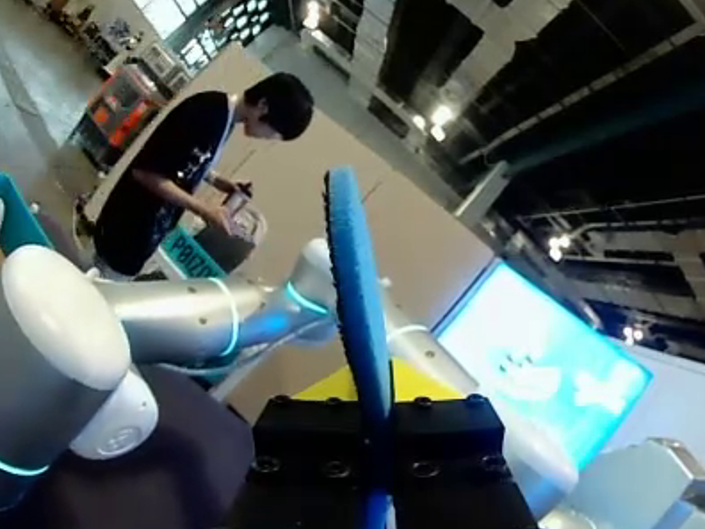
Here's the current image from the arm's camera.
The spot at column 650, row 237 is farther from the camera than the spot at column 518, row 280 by three hundred fifty centimetres.
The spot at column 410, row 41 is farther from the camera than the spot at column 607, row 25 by two hundred ninety-three centimetres.
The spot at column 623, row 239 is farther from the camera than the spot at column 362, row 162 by three hundred seventy-two centimetres.
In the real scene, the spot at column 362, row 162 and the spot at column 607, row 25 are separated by four hundred four centimetres, point to point.
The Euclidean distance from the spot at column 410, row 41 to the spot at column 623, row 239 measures five hundred sixty-eight centimetres.
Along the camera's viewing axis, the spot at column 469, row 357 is one hundred seventy-eight centimetres out.
